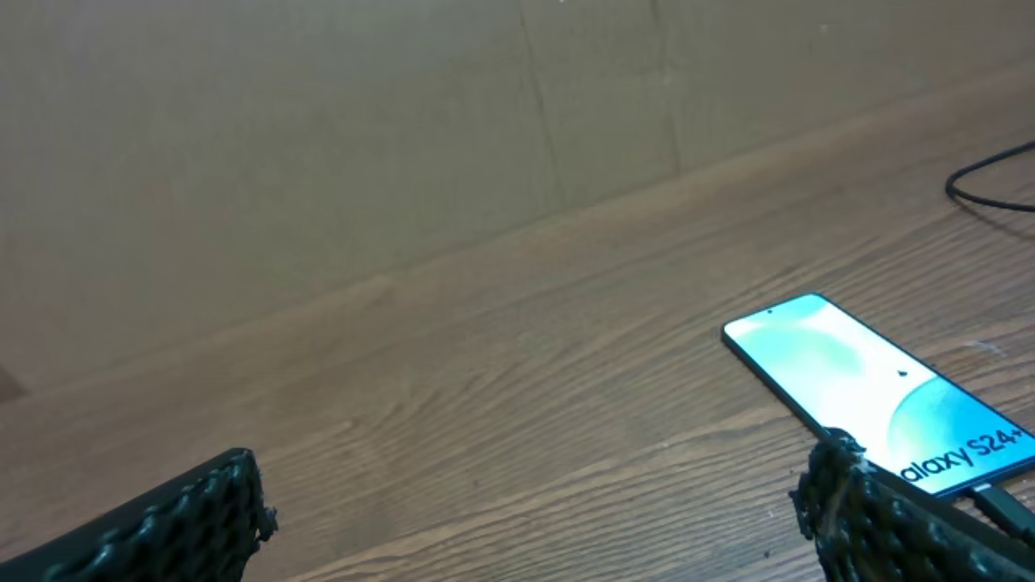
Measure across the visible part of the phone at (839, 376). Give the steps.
Physical span ≈ 15.6 cm
Edge pixels: (746, 315), (993, 478)
Span in the image = √((993 - 746)² + (478 - 315)²) = 296 px
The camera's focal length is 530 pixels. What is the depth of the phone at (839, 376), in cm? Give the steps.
Distance = focal length · physical span / span in the image = 530 · 15.6 / 296 = 27.9 cm
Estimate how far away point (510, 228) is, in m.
0.630
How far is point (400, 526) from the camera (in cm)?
30.2
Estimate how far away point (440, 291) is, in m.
0.542
